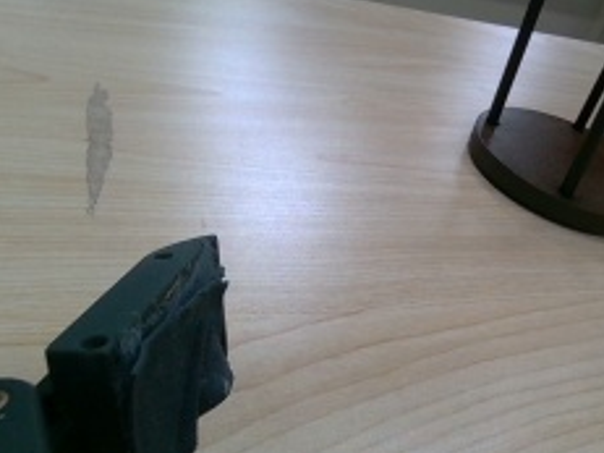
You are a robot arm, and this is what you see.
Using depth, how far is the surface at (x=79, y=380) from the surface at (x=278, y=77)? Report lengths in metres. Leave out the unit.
0.268

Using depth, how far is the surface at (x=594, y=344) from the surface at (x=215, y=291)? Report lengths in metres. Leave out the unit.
0.157

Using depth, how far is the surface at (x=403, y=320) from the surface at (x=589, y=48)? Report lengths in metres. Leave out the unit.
0.479

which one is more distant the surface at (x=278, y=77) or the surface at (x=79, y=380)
surface at (x=278, y=77)

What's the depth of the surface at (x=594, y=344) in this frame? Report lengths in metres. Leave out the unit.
0.190

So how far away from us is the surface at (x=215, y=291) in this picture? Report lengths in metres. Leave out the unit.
0.091

